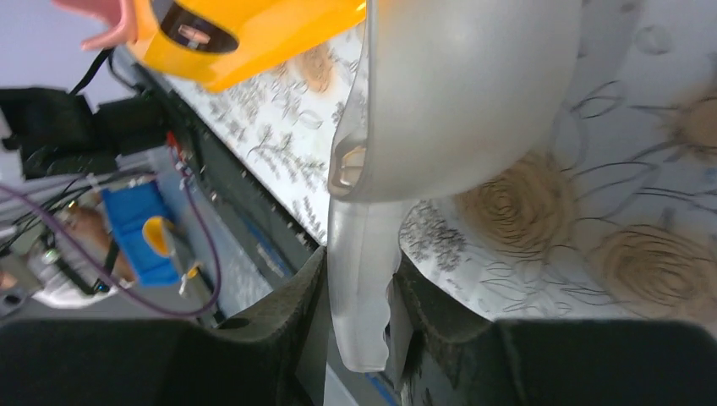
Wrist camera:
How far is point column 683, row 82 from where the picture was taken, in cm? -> around 7.1 cm
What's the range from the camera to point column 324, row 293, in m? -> around 0.111 m
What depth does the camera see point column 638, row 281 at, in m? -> around 0.092 m
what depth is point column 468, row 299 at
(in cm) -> around 14.5 cm
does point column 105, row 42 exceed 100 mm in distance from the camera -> yes
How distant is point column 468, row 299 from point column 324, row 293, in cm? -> around 6.4 cm
